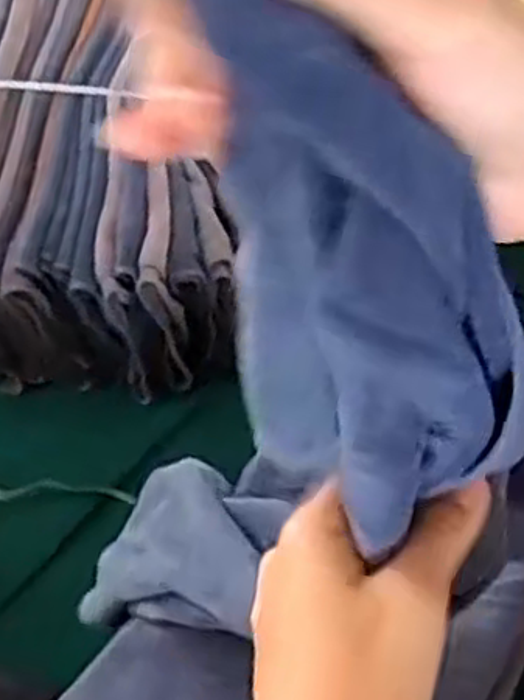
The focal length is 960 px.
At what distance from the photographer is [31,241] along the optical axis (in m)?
0.712

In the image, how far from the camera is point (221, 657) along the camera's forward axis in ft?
1.538

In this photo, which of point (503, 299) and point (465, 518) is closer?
point (503, 299)

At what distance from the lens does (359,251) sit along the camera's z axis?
22.5 centimetres

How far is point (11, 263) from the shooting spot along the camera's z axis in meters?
0.718

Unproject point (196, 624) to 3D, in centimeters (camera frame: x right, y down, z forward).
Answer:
(-3.0, 13.3, 47.4)

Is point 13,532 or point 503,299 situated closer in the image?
point 503,299

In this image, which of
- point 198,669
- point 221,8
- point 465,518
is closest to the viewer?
point 221,8

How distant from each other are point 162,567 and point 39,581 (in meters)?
0.289

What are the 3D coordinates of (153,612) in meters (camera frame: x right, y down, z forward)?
(-0.053, 0.131, 0.492)

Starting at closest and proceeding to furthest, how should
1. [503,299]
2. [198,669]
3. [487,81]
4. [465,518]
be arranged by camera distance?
[487,81]
[503,299]
[465,518]
[198,669]

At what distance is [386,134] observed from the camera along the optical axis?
223mm

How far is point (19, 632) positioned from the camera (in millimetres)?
722

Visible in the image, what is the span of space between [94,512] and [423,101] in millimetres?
604

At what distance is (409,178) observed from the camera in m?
0.225

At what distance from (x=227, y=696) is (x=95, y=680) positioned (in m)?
0.065

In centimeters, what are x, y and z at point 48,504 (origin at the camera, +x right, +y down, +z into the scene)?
(-16.5, 12.1, 78.2)

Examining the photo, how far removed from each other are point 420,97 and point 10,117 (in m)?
0.644

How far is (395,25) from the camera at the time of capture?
0.717 feet

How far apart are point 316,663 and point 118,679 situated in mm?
227

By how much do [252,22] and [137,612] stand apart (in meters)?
0.361

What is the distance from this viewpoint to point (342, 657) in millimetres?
270
